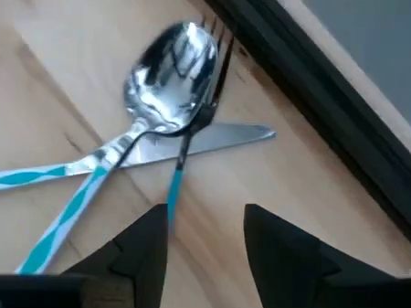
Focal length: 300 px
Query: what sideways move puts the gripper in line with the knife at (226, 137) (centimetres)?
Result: Right by 1.3 centimetres.
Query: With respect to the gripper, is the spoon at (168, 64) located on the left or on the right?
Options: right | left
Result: left
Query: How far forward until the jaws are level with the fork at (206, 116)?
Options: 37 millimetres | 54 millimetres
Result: 54 millimetres
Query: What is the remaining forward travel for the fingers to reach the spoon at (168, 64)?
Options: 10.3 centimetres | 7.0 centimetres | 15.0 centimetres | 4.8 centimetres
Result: 4.8 centimetres
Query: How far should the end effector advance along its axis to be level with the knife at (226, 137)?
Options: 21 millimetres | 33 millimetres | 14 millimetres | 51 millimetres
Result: 51 millimetres
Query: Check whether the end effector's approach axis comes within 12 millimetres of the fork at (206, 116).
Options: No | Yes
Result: No
